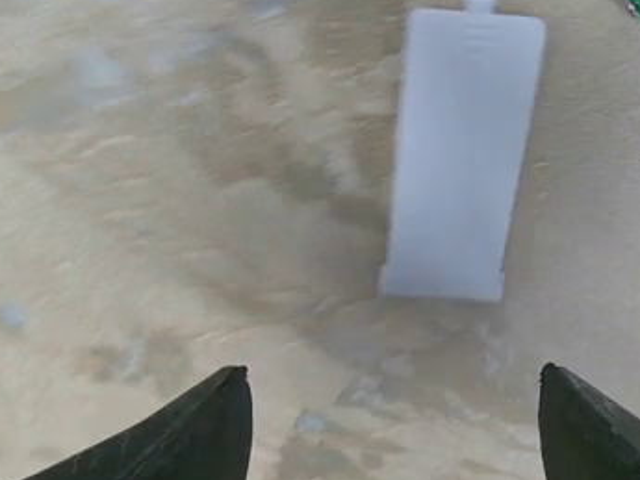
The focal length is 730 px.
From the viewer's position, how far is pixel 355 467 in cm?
19.5

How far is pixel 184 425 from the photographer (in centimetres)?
10.9

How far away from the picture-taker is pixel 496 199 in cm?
14.6

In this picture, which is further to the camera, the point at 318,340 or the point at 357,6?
the point at 318,340

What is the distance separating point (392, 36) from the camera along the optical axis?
5.17 inches

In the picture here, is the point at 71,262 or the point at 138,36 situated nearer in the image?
the point at 138,36

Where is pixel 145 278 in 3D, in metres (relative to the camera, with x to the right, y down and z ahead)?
(-0.038, 0.009, 0.166)

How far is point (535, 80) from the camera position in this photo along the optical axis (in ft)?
0.43

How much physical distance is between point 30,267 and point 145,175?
0.124ft

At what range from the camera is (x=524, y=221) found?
149 mm

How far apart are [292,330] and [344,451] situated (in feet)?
0.14

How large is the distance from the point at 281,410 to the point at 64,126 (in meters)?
0.08

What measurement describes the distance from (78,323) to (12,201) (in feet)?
0.11

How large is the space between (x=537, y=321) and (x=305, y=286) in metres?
0.05

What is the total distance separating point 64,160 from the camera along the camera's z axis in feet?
0.50

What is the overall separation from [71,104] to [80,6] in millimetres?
19

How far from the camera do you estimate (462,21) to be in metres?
0.13

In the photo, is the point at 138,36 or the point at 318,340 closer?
the point at 138,36

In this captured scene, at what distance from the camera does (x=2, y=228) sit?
0.531ft

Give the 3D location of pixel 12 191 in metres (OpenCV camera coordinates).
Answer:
(-0.062, -0.009, 0.157)

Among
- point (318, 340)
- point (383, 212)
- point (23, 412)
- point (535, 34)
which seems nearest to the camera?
point (535, 34)

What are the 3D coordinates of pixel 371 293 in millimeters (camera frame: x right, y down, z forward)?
(12, 12, 162)

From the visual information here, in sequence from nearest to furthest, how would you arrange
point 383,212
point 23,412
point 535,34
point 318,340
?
point 535,34
point 383,212
point 318,340
point 23,412
